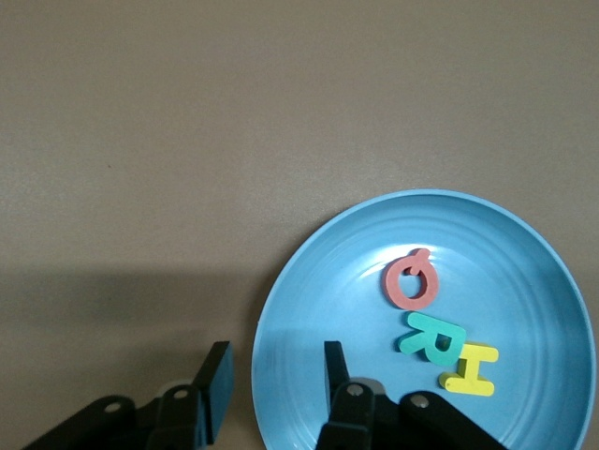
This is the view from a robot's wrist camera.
camera-to-surface at (46, 176) distance - 203 millimeters.
the surface at (382, 407) range from camera - 114 millimeters.
camera range to the surface at (110, 412) - 103 millimeters.
the surface at (164, 179) distance from lens - 210 millimeters.
